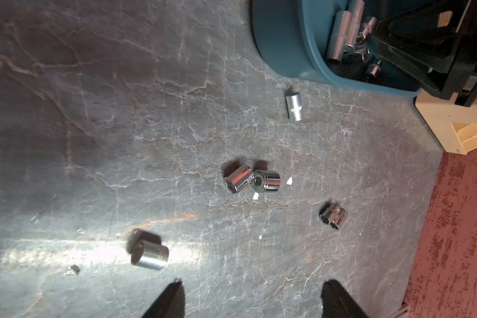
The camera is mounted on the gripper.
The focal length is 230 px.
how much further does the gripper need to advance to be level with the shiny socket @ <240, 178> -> around 0.104 m
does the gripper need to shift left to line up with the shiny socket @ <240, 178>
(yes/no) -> yes
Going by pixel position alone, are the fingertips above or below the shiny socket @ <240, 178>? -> below
